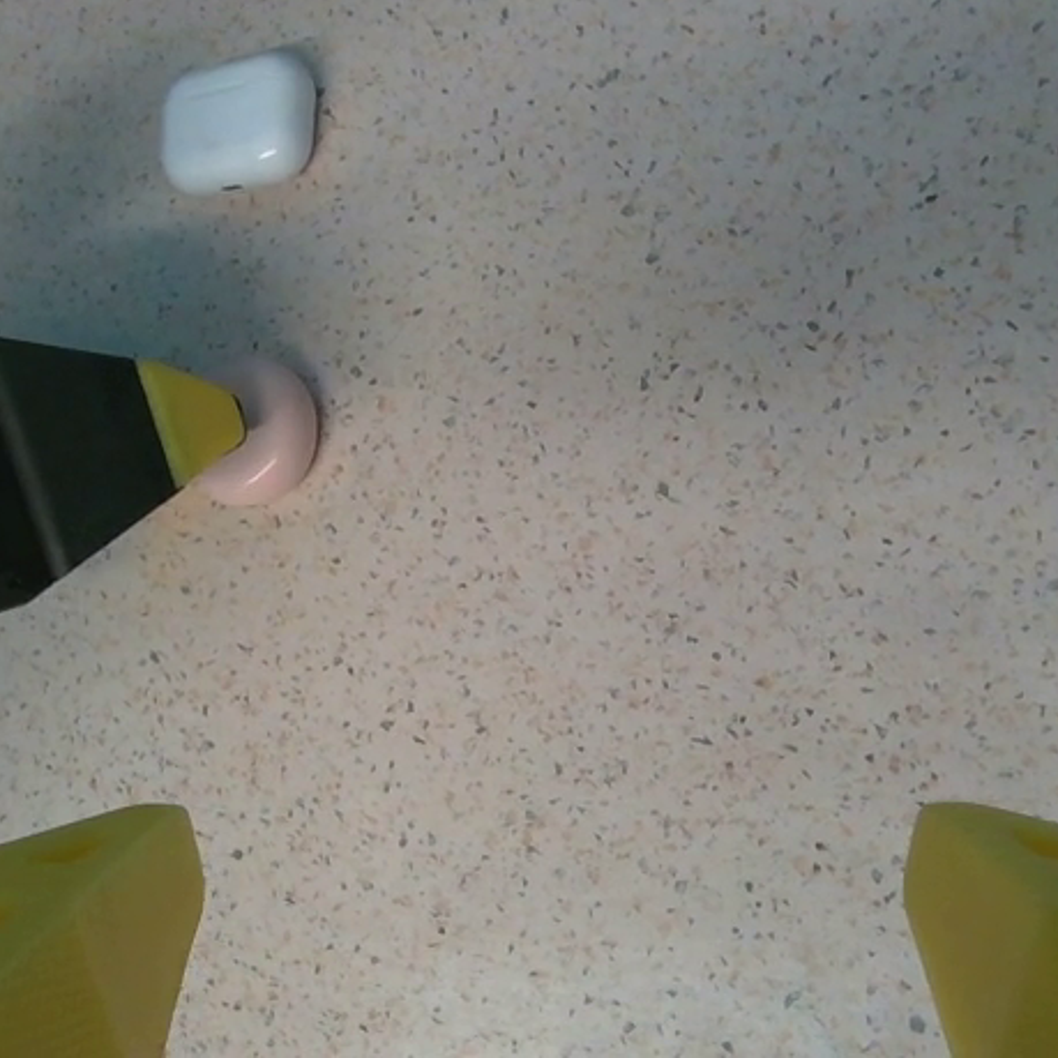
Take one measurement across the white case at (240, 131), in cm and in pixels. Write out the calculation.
Real span ≈ 4.3 cm
Opposite edges: (227, 64), (252, 188)
Apparent span = √((252 − 227)² + (188 − 64)²) = 126 px
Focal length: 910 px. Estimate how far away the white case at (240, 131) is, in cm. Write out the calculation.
Distance = focal length × real span / apparent span = 910 × 4.3 / 126 = 31.1 cm
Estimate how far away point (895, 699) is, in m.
0.222
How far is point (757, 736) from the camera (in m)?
0.233
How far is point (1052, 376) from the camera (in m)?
0.217
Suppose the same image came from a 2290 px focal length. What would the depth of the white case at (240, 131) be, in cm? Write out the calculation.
Distance = focal length × real span / apparent span = 2290 × 4.3 / 126 = 78.2 cm
